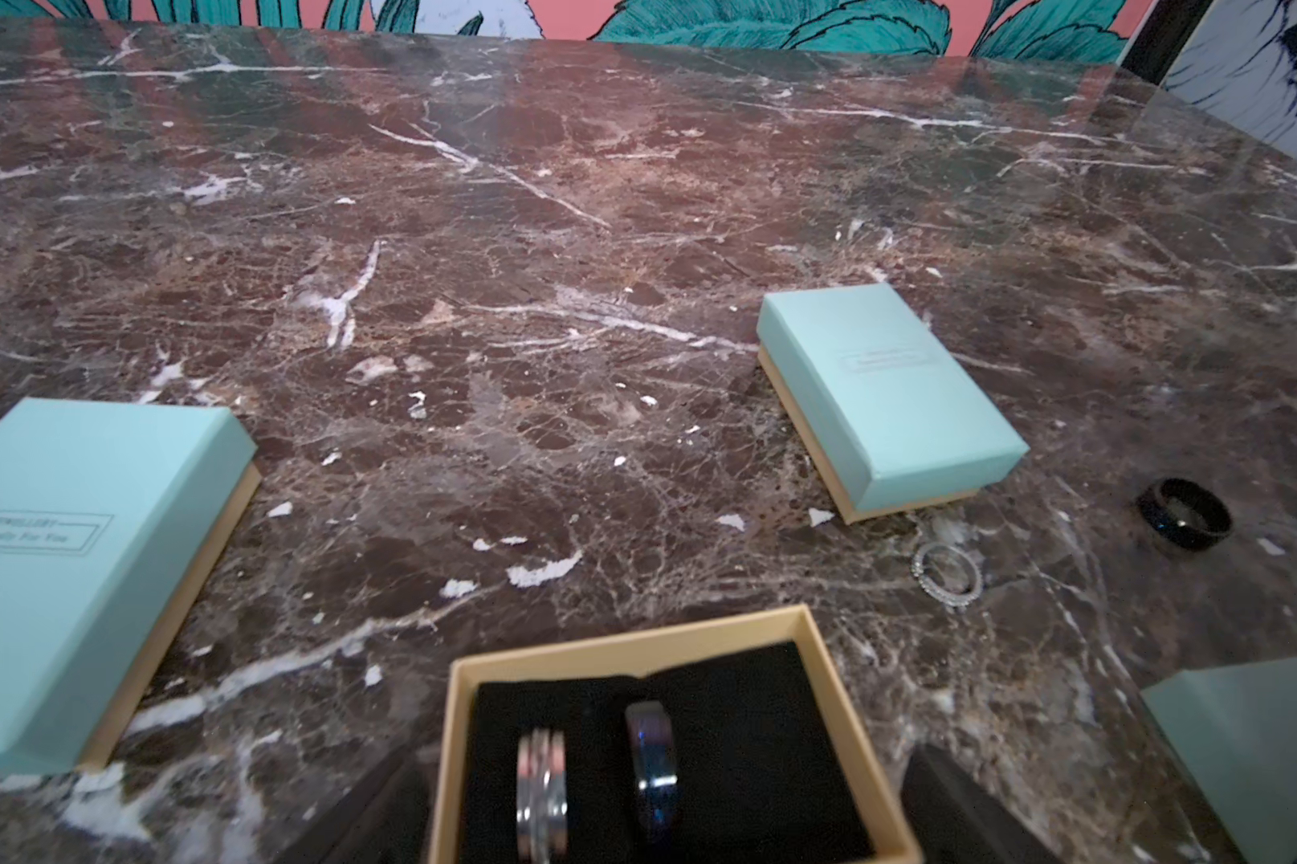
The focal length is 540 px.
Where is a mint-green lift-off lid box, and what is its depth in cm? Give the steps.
Pixel: (53, 540)
Opposite edges: (76, 765), (79, 402)
Size in the image = sqrt((79 - 76)^2 + (765 - 402)^2) = 363 px
True size: about 8.5 cm
Distance from the camera = focal length * true size / size in the image = 540 * 8.5 / 363 = 12.6 cm
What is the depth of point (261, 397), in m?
0.184
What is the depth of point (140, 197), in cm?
25.4
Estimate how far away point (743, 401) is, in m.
0.201
